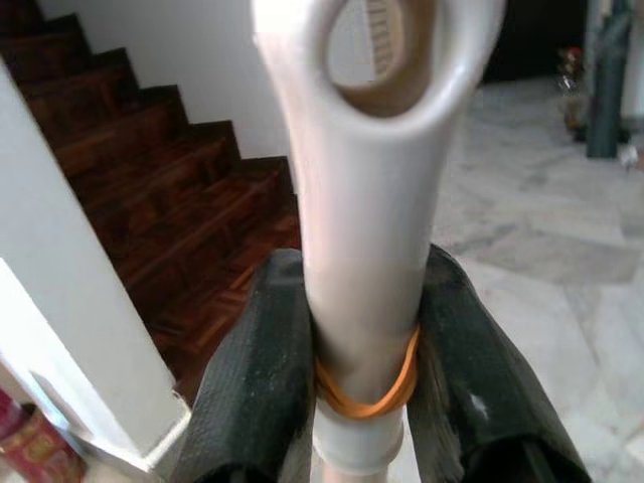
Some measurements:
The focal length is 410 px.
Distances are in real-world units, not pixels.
distance from the point at x=379, y=369 to the point at x=389, y=146? A straight line from the point at x=379, y=369 to the point at x=389, y=146 would be 3.9 centimetres long.
Depth to the point at x=389, y=146, please. The estimated depth of the point at x=389, y=146 from the camera is 7.1 centimetres.
Are the camera and the point at x=379, y=369 less than 5.6 centimetres apart? No
What depth would a depth sensor at the camera report for the point at x=384, y=406? The point at x=384, y=406 is at a depth of 7.0 centimetres.
camera to the point at x=399, y=313 distance pls The point at x=399, y=313 sits 6.5 centimetres from the camera.
Tell me how far into the scene the point at x=34, y=185 sits, measured from the camera. The z-distance from the camera to the point at x=34, y=185 is 64.6 centimetres.
